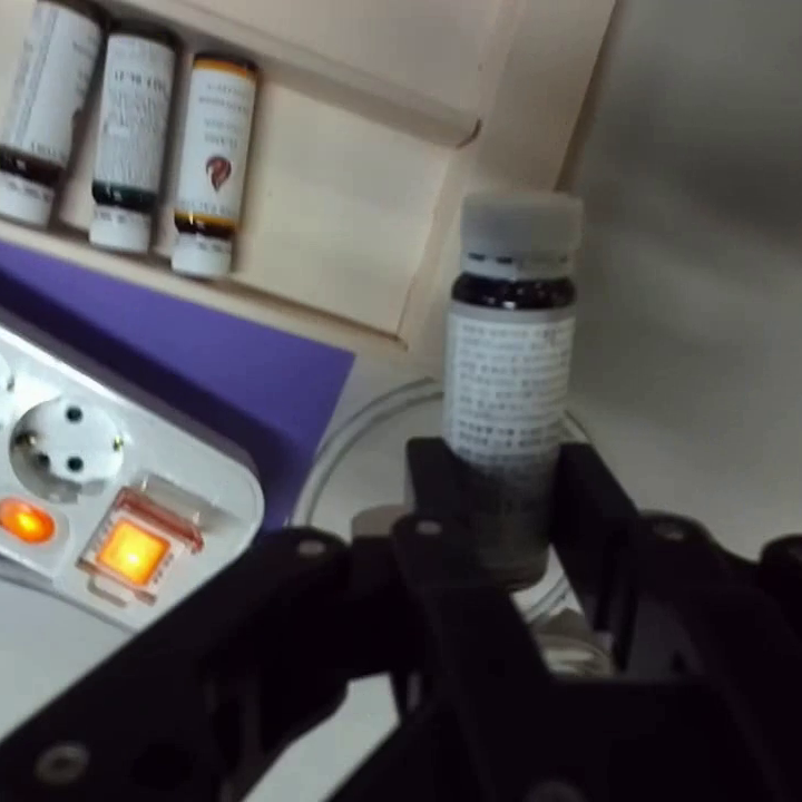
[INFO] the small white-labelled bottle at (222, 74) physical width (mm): 24
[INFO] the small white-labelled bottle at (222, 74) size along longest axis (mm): 79
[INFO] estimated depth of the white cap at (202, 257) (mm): 304
